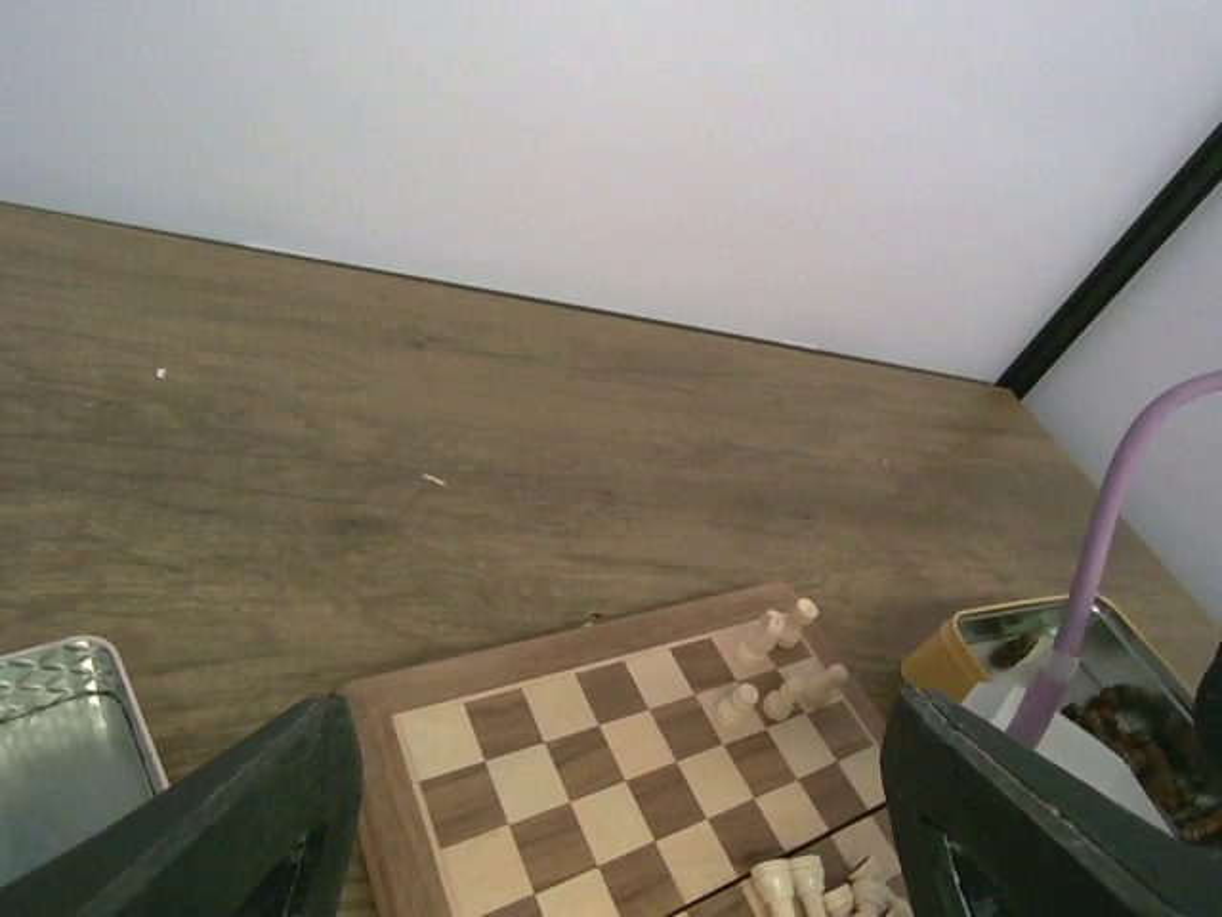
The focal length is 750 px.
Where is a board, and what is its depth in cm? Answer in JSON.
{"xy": [554, 774], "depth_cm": 34.5}
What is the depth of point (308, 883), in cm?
8.1
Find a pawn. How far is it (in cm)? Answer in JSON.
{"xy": [736, 705], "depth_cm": 39.6}
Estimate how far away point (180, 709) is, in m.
0.331
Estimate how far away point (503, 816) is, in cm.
32.3
